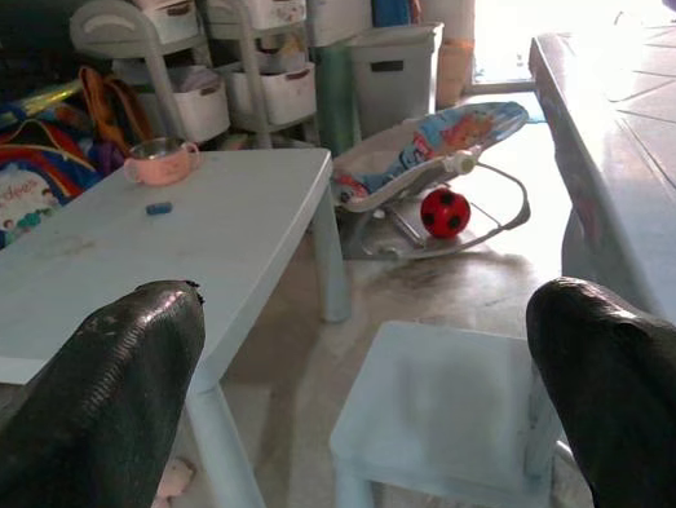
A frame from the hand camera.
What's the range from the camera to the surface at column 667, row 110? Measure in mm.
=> about 381 millimeters
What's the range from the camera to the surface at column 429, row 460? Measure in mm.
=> about 652 millimeters
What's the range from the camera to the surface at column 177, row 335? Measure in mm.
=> about 89 millimeters
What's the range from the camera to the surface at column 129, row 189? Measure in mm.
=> about 1092 millimeters
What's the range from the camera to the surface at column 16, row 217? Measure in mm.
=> about 1137 millimeters
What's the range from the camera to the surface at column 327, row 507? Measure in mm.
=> about 913 millimeters
